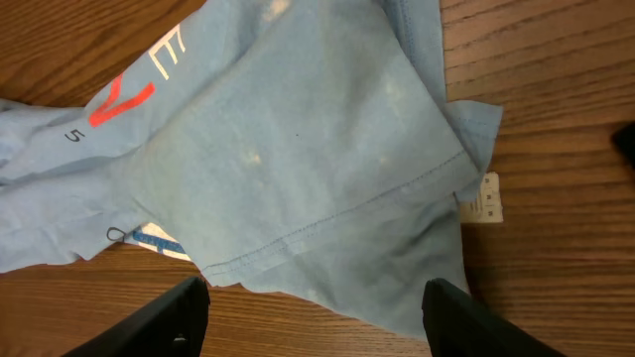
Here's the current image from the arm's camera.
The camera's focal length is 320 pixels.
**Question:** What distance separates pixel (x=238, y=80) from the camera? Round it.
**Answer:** Pixel (x=238, y=80) sits 7 in from the camera.

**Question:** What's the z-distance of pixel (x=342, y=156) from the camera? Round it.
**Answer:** In camera coordinates, pixel (x=342, y=156) has a depth of 7 in.

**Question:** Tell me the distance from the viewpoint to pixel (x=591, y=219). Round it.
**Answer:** Pixel (x=591, y=219) has a depth from the camera of 6 in.

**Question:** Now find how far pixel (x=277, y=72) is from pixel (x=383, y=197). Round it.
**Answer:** The distance separating pixel (x=383, y=197) and pixel (x=277, y=72) is roughly 3 in.

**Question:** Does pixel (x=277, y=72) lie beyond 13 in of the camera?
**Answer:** No.

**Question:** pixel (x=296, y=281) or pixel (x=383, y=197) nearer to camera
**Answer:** Checking pixel (x=296, y=281) against pixel (x=383, y=197), the one with less depth is pixel (x=383, y=197).

